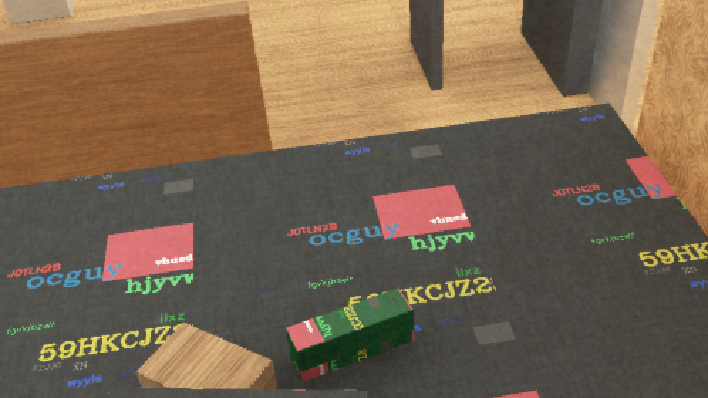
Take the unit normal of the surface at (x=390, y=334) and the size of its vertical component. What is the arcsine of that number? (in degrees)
0 deg
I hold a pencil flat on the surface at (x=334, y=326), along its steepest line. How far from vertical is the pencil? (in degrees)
90 deg
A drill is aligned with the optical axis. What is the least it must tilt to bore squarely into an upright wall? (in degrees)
39 deg
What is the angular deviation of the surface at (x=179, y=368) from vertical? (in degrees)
90 deg
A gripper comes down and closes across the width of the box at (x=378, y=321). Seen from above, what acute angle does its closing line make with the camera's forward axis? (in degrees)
23 deg
